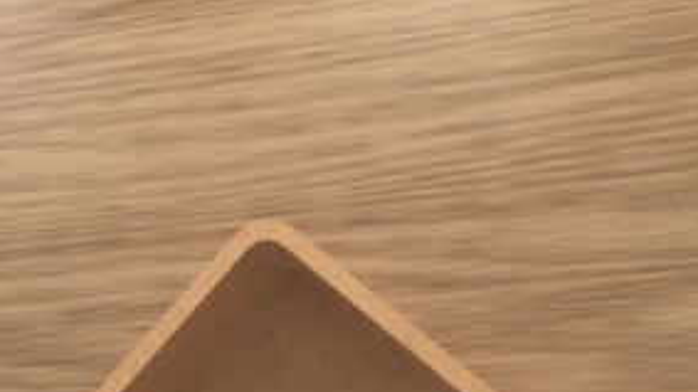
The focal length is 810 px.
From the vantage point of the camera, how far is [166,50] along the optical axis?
35.2cm

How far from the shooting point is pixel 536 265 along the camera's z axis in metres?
0.302

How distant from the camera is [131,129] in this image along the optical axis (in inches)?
13.44

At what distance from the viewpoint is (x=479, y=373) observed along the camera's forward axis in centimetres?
29.1

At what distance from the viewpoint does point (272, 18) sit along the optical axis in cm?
35.1

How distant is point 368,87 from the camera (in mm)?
334

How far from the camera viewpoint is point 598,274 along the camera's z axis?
298mm

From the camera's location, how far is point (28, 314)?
320 millimetres
